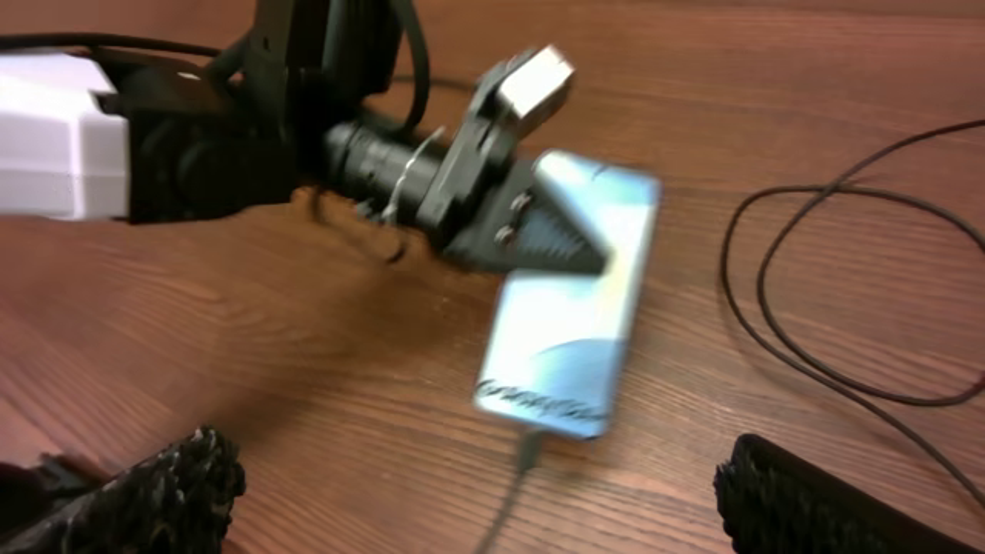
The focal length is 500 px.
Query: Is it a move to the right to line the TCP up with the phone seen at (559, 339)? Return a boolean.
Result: True
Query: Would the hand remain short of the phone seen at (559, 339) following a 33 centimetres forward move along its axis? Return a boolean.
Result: False
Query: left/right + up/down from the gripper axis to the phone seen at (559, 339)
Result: 4.0 centimetres right and 8.3 centimetres down
